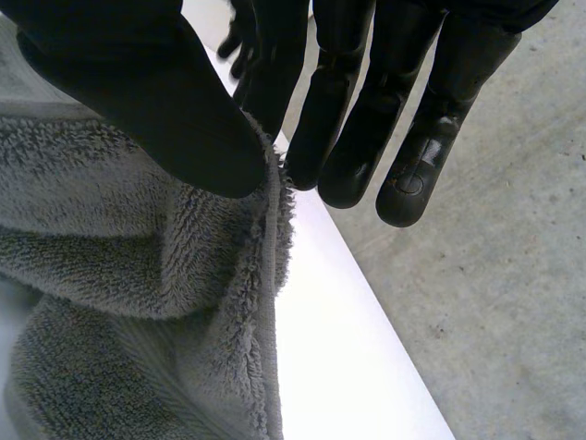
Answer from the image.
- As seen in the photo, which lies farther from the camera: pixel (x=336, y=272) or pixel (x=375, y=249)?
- pixel (x=375, y=249)
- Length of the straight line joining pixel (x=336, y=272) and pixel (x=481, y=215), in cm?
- ~28.0 cm
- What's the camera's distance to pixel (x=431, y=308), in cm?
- ~67.8 cm
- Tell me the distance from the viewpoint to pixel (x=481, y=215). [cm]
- ~65.7 cm
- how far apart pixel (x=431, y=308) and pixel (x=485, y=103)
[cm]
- ~39.7 cm
